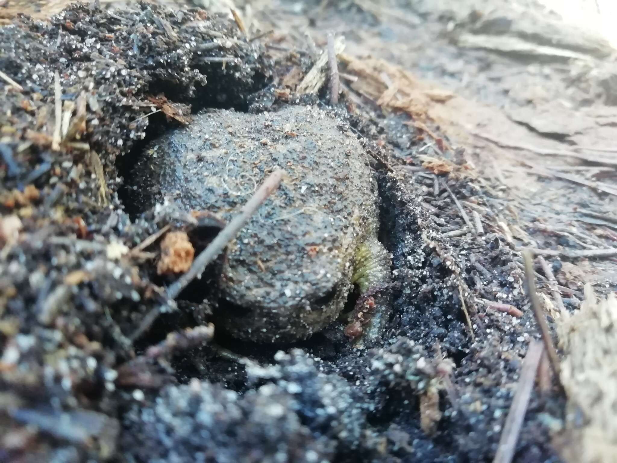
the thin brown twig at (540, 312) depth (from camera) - 8 cm
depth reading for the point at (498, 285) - 11 cm
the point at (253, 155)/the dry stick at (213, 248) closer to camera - The dry stick at (213, 248)
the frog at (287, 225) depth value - 10 cm
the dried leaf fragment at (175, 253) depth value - 8 cm
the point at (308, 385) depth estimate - 8 cm
